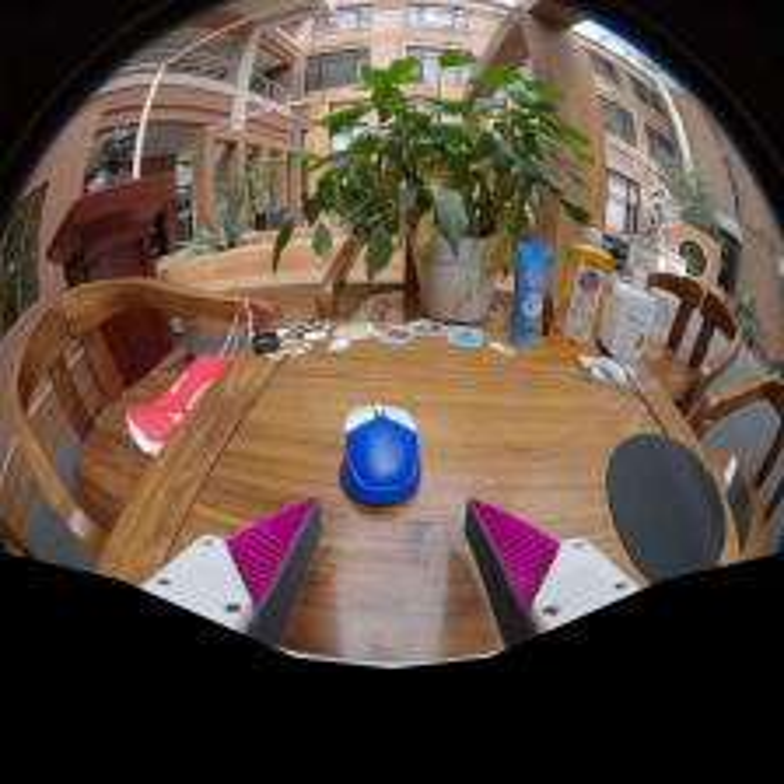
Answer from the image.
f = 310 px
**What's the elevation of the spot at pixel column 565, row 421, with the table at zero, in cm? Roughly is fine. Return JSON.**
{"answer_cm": 0}

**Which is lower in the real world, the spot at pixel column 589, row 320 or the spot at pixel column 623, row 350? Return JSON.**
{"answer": "spot at pixel column 623, row 350"}

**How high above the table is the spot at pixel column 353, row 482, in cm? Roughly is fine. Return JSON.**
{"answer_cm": 2}

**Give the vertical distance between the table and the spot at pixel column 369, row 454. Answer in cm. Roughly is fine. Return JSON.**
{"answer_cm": 3}

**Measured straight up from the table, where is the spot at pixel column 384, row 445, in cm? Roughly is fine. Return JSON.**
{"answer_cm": 4}

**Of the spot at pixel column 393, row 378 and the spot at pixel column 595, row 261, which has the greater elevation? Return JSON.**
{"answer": "spot at pixel column 595, row 261"}

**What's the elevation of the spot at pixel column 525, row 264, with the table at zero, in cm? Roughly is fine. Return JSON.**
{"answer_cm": 13}

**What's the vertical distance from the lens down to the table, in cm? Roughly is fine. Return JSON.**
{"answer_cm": 20}

